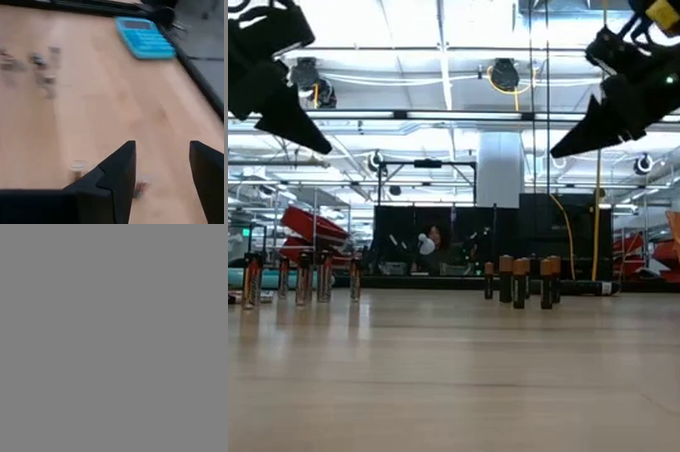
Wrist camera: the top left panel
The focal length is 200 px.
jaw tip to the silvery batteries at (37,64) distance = 27.6 centimeters
